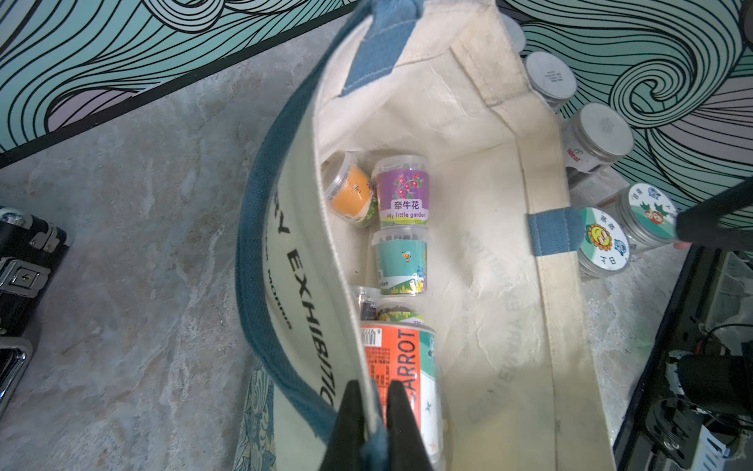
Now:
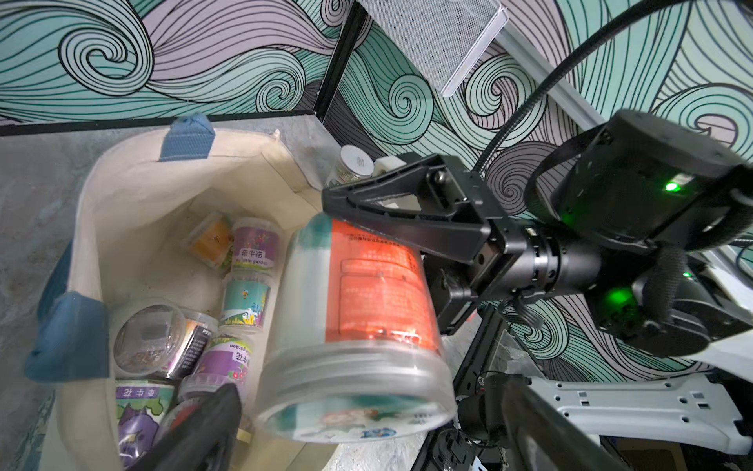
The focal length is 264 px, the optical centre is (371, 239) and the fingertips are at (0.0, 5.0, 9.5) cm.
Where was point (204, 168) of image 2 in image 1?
[377, 94]
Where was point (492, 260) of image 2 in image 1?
out of view
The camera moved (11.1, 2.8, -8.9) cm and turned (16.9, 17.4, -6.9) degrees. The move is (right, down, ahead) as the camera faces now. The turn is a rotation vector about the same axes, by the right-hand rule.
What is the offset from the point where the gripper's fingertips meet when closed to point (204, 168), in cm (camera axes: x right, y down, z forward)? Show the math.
In image 1: (377, 94)
Lens distortion: small
Corrected for the turn = (377, 94) rotated by (-16.9, -17.4, 6.9) degrees = (310, 178)
Disparity in x = 310 - 204 = 106 px
Pixels from centre = 310 - 371 = -61 px
Depth = (focal length · move right - pixels from centre · move ahead) / disparity = (264 · 11.1 - (-61) · (-8.9)) / 106 = (2930.4 - 542.9) / 106 = 2387.5 / 106 = 22.5 cm
Right of the camera ≈ -14.3 cm
Down from the camera ≈ -5.7 cm
From the fingertips = (right, down, depth) - fingertips = (-14.3, -5.7, 22.5) - (0.0, 5.0, 9.5) = (-14.3, -10.7, 13.0) cm
Would closing now pinch that exact spot? no
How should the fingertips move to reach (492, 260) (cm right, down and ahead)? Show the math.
In image 1: out of view, so can't triangulate
Estimated depth ≈ 14.5 cm
Right of the camera = (x - centre x) · depth / focal length = (492 - 371) · 14.5 / 264 = 6.6 cm
Down from the camera = (y - centre y) · depth / focal length = (260 - 239) · 14.5 / 264 = 1.2 cm
From the fingertips = (right, down, depth) - fingertips = (6.6, 1.2, 14.5) - (0.0, 5.0, 9.5) = (6.6, -3.8, 5.0) cm
Would closing now pinch that exact spot? no
